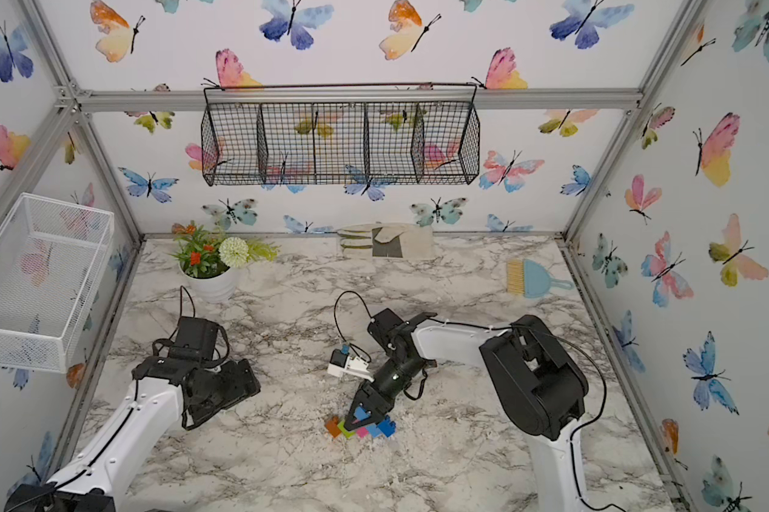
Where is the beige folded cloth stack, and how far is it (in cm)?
(412, 241), 122.6 cm
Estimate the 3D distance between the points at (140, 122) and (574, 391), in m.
0.981
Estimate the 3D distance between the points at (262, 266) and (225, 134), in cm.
34.0
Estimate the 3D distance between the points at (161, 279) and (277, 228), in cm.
33.4
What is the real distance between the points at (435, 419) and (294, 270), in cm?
49.6
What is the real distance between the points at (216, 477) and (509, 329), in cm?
58.9
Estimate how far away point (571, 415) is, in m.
0.589
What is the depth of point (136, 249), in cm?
126.2
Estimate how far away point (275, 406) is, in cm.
93.1
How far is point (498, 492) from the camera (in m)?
0.828
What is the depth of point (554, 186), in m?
1.162
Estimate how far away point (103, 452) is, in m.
0.471
